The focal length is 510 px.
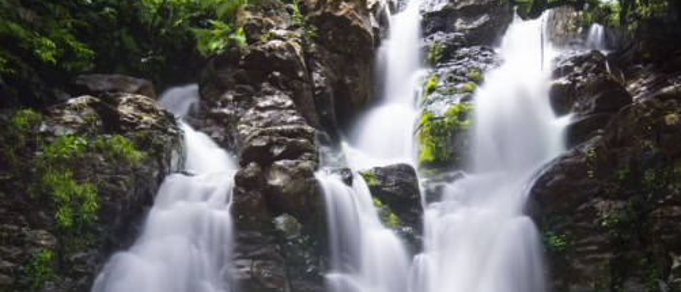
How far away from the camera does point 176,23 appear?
12.0 meters

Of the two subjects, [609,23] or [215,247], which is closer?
[215,247]

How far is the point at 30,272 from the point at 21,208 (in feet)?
3.02

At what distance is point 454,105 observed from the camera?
37.1ft

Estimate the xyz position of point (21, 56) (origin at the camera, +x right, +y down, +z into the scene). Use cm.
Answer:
(-520, -146, 904)

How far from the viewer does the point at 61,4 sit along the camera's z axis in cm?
1066

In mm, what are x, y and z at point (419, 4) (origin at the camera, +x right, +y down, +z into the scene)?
(2393, -4244, 15471)

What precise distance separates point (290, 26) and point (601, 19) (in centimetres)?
769

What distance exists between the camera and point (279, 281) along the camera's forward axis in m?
7.35

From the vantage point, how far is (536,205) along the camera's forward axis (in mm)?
8243

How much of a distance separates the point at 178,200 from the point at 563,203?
616 cm

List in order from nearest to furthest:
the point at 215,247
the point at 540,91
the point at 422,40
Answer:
the point at 215,247 → the point at 540,91 → the point at 422,40

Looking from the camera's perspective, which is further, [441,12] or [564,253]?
[441,12]

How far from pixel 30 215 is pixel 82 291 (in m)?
1.17

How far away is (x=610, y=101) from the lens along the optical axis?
9697mm

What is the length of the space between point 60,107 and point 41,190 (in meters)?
1.76

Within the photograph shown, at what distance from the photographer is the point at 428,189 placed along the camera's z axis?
9724 mm

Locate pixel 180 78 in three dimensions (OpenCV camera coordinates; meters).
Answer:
(-3.86, -1.64, 13.01)

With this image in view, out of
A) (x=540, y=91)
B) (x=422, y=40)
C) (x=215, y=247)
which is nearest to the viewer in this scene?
(x=215, y=247)

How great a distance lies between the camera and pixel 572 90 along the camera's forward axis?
34.8 feet

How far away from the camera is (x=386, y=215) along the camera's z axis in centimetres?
867

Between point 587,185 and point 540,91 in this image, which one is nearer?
point 587,185

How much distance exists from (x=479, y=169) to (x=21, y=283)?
7767 millimetres
